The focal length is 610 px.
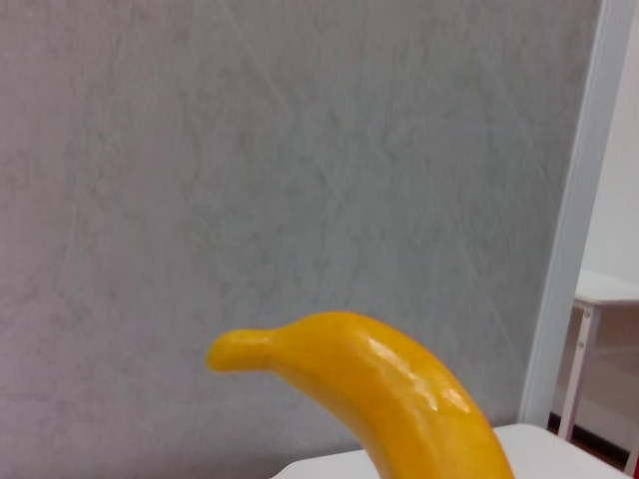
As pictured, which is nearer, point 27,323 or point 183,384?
point 27,323

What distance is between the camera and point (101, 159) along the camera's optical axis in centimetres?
51.0

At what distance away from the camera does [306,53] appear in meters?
0.580

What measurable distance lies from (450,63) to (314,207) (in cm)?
22.1

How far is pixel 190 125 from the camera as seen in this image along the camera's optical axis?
541 mm

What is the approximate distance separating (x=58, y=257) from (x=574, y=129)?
629 mm

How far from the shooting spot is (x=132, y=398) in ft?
1.868

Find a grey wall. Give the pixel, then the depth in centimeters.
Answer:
[301,150], 60.0 centimeters

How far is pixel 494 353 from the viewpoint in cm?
80.3

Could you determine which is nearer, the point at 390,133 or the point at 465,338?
the point at 390,133

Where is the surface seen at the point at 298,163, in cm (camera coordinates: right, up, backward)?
(-1.5, 7.9, -60.2)

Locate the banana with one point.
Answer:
(389, 400)

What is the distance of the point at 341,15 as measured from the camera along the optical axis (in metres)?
0.590

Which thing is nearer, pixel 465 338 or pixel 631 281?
pixel 465 338

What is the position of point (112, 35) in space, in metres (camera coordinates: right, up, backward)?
(-0.161, 0.167, -0.494)

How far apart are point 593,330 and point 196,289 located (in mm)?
1643

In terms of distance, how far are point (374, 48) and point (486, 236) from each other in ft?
0.903

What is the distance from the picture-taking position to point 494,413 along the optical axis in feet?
2.710

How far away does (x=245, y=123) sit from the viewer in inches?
22.28
